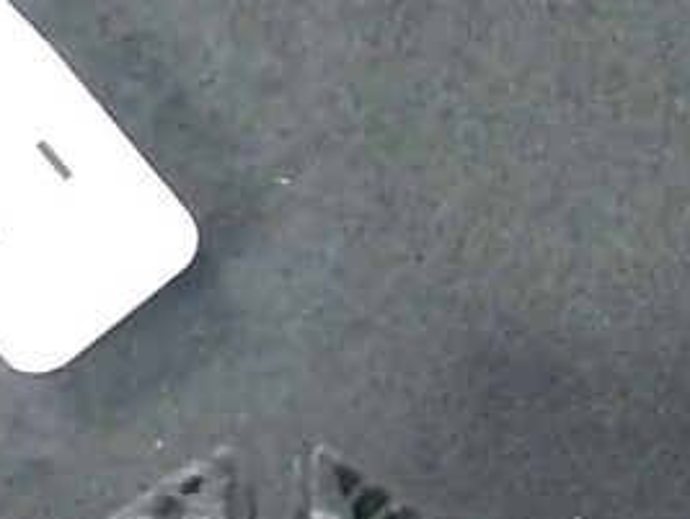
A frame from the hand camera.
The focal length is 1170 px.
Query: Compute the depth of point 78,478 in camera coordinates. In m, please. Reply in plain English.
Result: That's 0.170 m.
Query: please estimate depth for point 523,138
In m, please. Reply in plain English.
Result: Its depth is about 0.181 m.
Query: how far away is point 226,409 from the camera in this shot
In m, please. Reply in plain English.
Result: It's about 0.173 m away.
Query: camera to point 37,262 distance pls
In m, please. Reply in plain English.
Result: 0.152 m or so.
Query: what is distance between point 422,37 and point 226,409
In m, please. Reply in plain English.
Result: They're about 0.063 m apart.
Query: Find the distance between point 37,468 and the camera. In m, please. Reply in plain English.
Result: Maybe 0.169 m.
